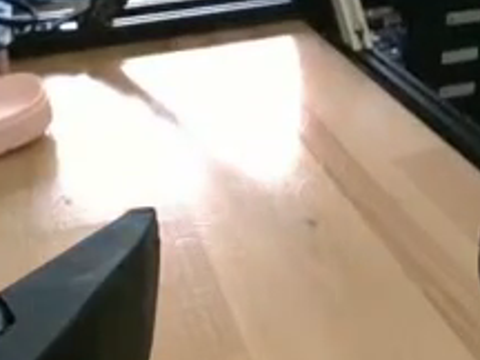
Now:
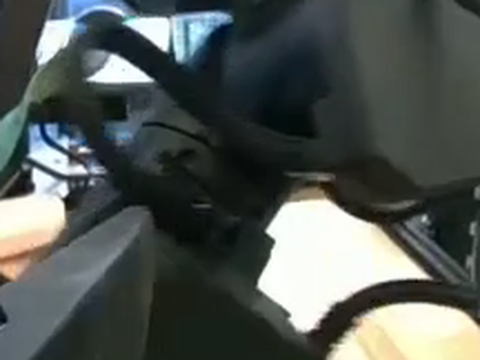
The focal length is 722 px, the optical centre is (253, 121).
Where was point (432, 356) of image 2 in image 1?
[395, 176]
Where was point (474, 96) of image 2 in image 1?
moved
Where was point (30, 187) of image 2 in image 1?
out of view
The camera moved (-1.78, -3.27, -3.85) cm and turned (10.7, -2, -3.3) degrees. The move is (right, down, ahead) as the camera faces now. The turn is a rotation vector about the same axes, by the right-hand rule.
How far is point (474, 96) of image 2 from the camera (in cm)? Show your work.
Match in image 1: it moved, so can't triangulate
Estimated depth ≈ 19.3 cm
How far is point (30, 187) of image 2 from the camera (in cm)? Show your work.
Match in image 1: out of view, so can't triangulate
Estimated depth ≈ 73.1 cm
